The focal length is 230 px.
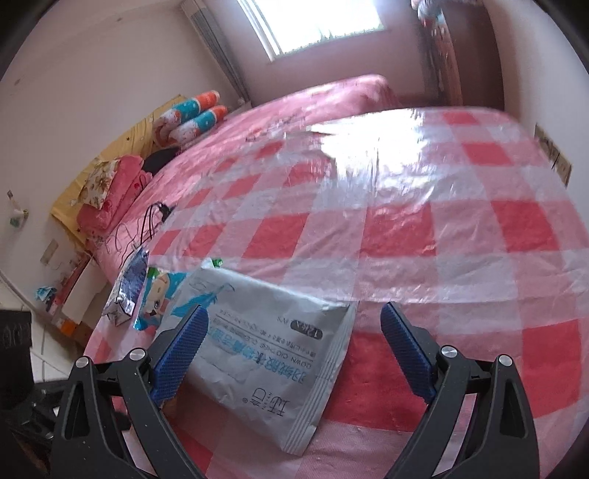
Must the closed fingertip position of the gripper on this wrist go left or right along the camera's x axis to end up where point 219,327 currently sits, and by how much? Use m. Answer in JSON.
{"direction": "left", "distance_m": 0.049}

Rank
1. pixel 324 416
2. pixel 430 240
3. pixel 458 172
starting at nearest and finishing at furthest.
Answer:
pixel 324 416 → pixel 430 240 → pixel 458 172

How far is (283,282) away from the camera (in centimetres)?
17.4

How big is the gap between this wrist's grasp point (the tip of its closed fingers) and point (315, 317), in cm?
1.2

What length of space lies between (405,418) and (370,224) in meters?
0.142

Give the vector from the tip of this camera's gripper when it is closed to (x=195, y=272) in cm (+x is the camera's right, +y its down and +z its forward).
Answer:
(-7.8, -1.5, 3.1)

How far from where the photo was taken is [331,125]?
1.201 feet

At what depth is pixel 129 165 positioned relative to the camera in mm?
1313

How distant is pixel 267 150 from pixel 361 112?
595mm

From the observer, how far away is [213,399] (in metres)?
0.105

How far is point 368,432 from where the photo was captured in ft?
0.268

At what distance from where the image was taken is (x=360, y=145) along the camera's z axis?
0.275 metres

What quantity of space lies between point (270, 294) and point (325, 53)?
8.812 feet

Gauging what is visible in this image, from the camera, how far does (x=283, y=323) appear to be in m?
0.124

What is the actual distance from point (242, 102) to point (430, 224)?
304.2cm

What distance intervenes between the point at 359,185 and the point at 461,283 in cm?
14.0

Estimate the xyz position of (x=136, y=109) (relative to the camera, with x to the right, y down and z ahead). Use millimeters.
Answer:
(-1698, -1419, 1629)

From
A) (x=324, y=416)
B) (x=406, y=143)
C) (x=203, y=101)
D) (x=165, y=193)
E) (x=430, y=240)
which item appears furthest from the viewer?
(x=203, y=101)

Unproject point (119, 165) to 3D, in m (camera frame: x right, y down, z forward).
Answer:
(-1.322, -0.584, 1.226)

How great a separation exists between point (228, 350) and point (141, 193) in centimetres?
182.0

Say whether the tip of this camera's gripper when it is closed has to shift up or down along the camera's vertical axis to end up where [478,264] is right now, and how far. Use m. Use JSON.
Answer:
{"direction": "up", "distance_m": 0.023}

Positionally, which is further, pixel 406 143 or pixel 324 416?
pixel 406 143

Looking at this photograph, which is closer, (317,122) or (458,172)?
(458,172)

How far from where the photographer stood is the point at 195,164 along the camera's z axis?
1.082 m

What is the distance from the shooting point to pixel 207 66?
2.160 m

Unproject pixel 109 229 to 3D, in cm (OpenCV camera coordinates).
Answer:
(-132.6, -10.6, 120.2)
